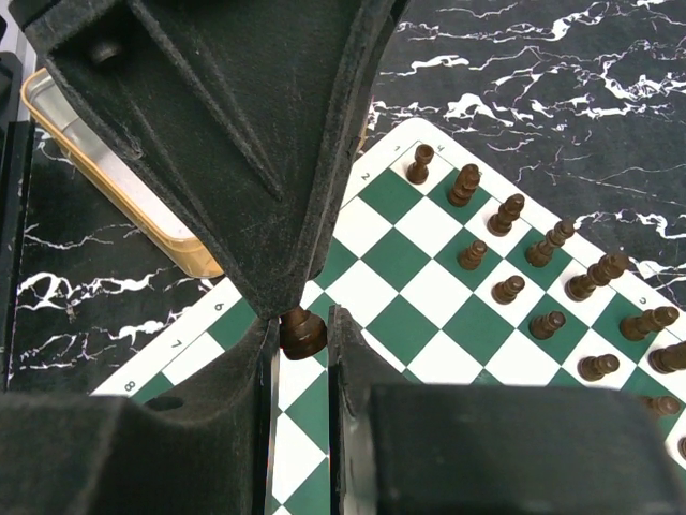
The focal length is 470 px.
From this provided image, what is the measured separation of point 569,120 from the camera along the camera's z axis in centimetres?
39.8

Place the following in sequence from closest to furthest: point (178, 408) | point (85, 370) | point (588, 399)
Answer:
1. point (588, 399)
2. point (178, 408)
3. point (85, 370)

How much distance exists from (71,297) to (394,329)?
221 millimetres

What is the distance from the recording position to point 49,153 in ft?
1.166

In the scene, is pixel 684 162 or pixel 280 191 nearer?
pixel 280 191

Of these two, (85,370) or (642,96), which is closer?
(85,370)

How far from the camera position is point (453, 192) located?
34.8 centimetres

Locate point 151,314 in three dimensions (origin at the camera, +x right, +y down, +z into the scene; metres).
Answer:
(-0.129, 0.039, 0.308)

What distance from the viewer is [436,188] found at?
1.184ft

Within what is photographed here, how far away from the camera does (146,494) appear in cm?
4.3

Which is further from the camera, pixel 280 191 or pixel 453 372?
pixel 453 372

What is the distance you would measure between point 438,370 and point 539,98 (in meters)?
0.258

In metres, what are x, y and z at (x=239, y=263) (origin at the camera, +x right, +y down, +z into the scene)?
(-0.026, 0.001, 0.117)

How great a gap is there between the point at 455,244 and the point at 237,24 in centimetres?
27.3

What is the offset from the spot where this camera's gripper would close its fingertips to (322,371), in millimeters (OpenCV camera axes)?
(-2, 54, 149)

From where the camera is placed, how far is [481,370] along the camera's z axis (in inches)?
11.99

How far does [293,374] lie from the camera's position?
0.296 meters

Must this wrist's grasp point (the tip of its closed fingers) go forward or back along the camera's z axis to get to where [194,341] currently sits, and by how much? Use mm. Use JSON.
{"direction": "forward", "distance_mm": 152}

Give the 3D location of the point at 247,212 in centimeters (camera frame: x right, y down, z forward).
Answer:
(-2.3, -1.1, 11.1)

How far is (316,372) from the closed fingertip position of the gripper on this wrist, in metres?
0.159

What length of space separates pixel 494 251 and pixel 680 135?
8.21 inches

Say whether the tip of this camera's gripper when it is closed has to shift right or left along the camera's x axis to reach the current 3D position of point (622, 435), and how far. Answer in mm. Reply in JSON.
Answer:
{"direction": "right", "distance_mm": 32}

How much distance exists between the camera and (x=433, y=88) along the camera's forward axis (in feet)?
1.324

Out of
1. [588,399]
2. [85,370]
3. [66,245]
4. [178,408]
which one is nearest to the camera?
[588,399]

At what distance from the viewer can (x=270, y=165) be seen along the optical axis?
0.105 metres

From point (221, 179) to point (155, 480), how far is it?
75 mm
